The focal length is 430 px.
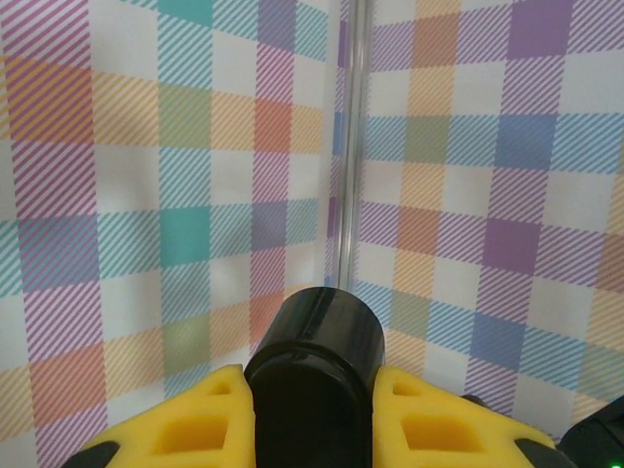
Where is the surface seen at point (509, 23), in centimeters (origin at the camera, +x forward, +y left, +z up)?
(69.4, -32.6, 34.8)

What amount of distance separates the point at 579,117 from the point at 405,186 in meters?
0.314

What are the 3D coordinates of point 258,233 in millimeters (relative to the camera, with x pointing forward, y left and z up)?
(761, 95, 1)

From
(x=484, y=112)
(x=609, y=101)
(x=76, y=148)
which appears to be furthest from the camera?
(x=484, y=112)

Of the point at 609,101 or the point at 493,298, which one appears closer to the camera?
the point at 609,101

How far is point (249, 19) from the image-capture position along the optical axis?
2.216 ft

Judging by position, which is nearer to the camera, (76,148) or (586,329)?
(76,148)

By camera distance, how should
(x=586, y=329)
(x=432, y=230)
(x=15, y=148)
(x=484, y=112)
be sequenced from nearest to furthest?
1. (x=15, y=148)
2. (x=586, y=329)
3. (x=484, y=112)
4. (x=432, y=230)

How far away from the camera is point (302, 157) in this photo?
82.1 cm

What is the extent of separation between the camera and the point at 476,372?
78.8cm

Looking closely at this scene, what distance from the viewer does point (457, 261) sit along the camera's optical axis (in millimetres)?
795

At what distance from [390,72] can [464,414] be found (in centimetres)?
85.9

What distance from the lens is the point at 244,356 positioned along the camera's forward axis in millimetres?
779

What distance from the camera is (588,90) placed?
63.1 centimetres

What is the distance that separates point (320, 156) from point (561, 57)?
1.447 feet

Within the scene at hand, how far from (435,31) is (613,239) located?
0.467 meters

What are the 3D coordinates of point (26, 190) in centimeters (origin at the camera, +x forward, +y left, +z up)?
(47.9, 32.6, 5.0)

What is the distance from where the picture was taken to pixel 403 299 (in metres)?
0.878

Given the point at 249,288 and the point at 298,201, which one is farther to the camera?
the point at 298,201

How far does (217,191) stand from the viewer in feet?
2.230

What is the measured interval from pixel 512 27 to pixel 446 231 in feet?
1.184

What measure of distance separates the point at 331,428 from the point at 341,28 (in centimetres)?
90.1

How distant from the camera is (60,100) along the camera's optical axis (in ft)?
1.610
